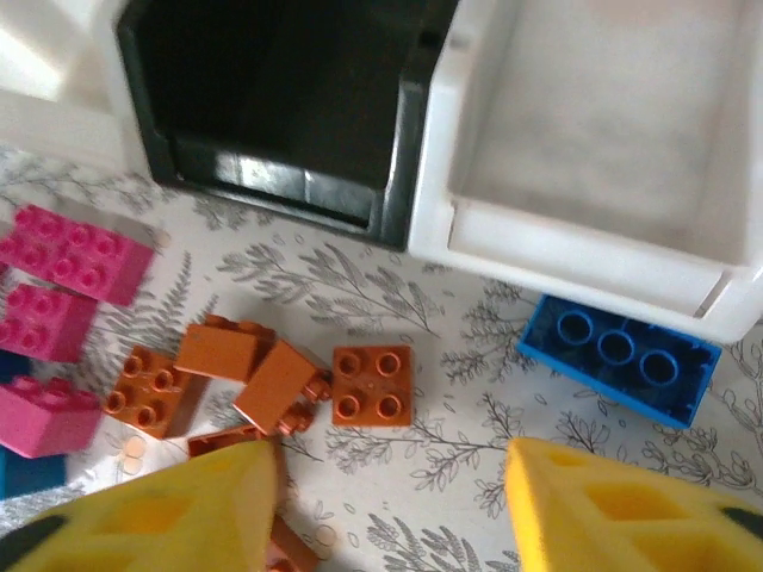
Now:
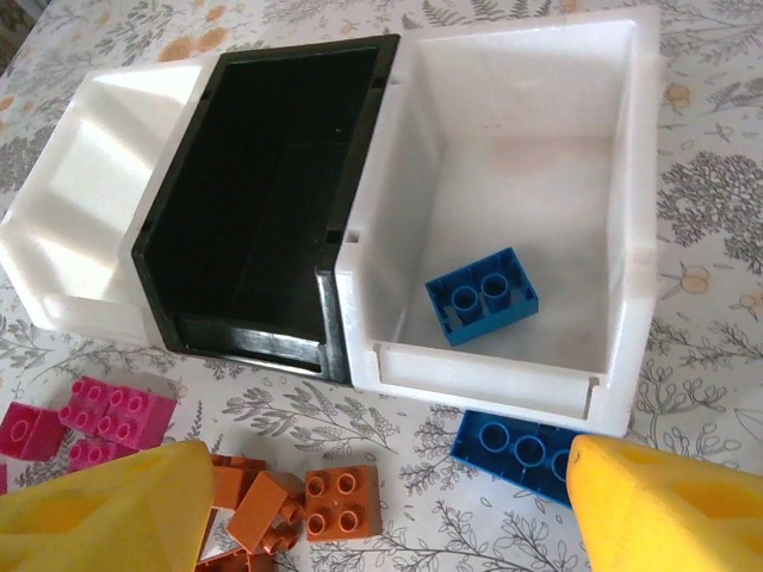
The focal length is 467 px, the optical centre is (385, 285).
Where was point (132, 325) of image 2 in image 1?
[104, 142]
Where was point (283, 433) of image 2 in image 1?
[297, 301]
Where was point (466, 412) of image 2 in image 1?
[544, 297]
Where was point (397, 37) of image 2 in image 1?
out of view
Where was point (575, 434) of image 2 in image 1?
[675, 336]
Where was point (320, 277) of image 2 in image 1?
[404, 92]
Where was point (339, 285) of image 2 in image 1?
[431, 107]
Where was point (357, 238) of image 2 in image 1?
[465, 46]
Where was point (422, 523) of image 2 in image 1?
[464, 416]
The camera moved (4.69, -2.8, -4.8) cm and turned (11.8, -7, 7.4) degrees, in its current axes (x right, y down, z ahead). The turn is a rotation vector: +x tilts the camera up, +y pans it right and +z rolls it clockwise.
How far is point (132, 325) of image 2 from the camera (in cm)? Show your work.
Same point in image 1: (104, 142)
Lens distortion: small
With the camera's turn undone = (104, 142) rotated by (-11.8, 7, -7.4) degrees = (176, 278)
Parallax in y = 278 - 325 = -47 px
Pixels from centre = 278 - 285 = -7 px
Depth = (focal length * move down - pixels from centre * move ahead) / parallax = (467 * (-2.8) - (-7) * (-4.8)) / (-47) = (-1307.6 - 33.6) / (-47) = -1341.2 / (-47) = 28.5 cm
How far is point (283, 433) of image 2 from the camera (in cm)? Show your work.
Same point in image 1: (297, 301)
Lens distortion: small
With the camera's turn undone = (297, 301) rotated by (-11.8, 7, -7.4) degrees = (362, 406)
Parallax in x = 362 - 283 = 79 px
Pixels from centre = 362 - 385 = -23 px
Depth = (focal length * move right - pixels from centre * move ahead) / parallax = (467 * 4.69 - (-23) * (-4.8)) / 79 = (2190.23 - 110.4) / 79 = 2079.83 / 79 = 26.3 cm
